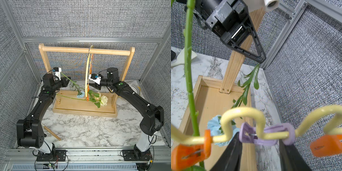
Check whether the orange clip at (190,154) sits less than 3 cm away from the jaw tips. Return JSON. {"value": false}
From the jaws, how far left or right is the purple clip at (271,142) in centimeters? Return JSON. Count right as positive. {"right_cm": 1.0}
